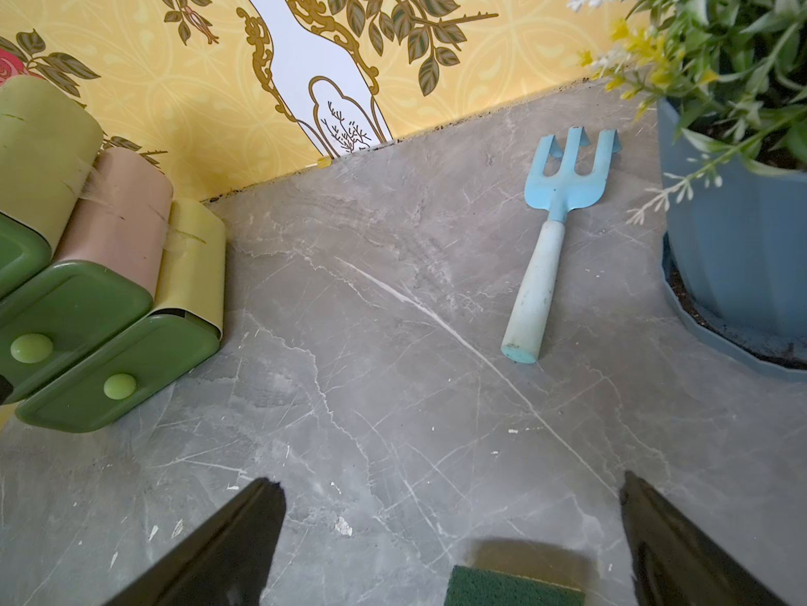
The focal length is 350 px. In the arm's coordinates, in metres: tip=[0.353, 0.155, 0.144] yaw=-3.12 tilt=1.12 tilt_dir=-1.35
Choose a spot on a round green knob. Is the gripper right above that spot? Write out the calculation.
Round green knob: pixel (31, 348)
Spot straight below the gripper: (536, 533)
Error right in the picture ≈ -0.384 m
Error up in the picture ≈ 0.121 m
Picture right, in the arm's axes = (cos(yaw), sin(yaw)) = (cos(-3.12), sin(-3.12)) = (-1.000, -0.022)
Picture up, in the arm's axes = (-sin(yaw), cos(yaw)) = (0.022, -1.000)
Move = error right × picture right + error up × picture up = -0.384 × (-1.000, -0.022) + 0.121 × (0.022, -1.000) = (0.387, -0.113) m
New position = tip + move = (0.353, 0.155) + (0.387, -0.113) = (0.740, 0.042) m
Distance to move = √(0.387² + (-0.113)²) = 0.403 m
Lined up (within 0.02 m)? 0.403 ≥ 0.02, so no
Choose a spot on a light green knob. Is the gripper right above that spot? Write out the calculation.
Light green knob: pixel (121, 384)
Spot straight below the gripper: (536, 533)
Error right in the picture ≈ -0.388 m
Error up in the picture ≈ 0.119 m
Picture right, in the arm's axes = (cos(yaw), sin(yaw)) = (cos(-3.12), sin(-3.12)) = (-1.000, -0.022)
Picture up, in the arm's axes = (-sin(yaw), cos(yaw)) = (0.022, -1.000)
Move = error right × picture right + error up × picture up = -0.388 × (-1.000, -0.022) + 0.119 × (0.022, -1.000) = (0.391, -0.110) m
New position = tip + move = (0.353, 0.155) + (0.391, -0.110) = (0.744, 0.045) m
Distance to move = √(0.391² + (-0.110)²) = 0.406 m
Lined up (within 0.02 m)? 0.406 ≥ 0.02, so no
